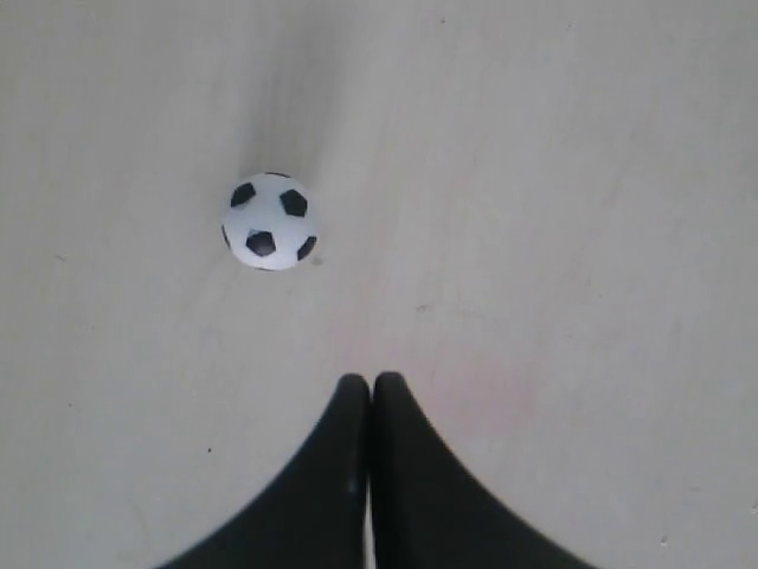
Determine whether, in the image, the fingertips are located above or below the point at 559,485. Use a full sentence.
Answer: In the image, the fingertips are above the point at 559,485.
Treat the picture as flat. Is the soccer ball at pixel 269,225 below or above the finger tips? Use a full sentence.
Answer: In the picture, the soccer ball at pixel 269,225 is above the finger tips.
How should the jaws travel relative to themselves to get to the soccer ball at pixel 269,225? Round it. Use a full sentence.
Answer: I can touch the soccer ball at pixel 269,225 with my fingertips by moving 3 centimeters to the left, 2 centimeters up and 8 centimeters forward.
